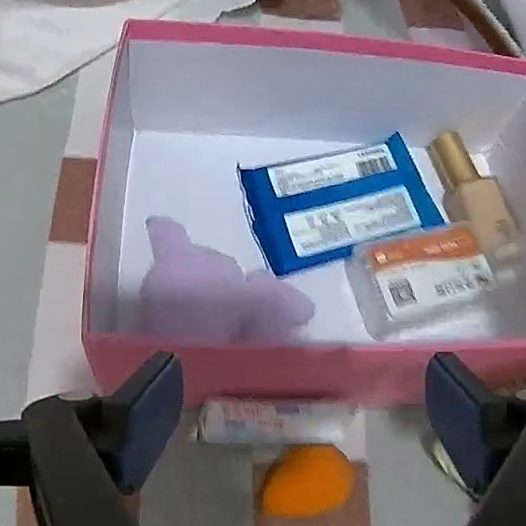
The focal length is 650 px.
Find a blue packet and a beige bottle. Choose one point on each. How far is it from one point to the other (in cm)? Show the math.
Blue packet: at (313, 208), depth ≈ 43.1 cm
Beige bottle: at (477, 204), depth ≈ 43.6 cm
Difference in the image plane ≈ 11.3 cm
Depth difference = 43.6 − 43.1 = 0.5 cm
Distance = √(difference in the image plane² + depth difference²) = √(11.3² + 0.5²) = 11.3 cm
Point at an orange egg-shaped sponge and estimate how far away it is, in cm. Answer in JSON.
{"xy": [313, 476], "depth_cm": 32.5}
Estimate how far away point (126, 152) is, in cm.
41.9
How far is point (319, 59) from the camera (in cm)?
40.8
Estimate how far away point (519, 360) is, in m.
0.316
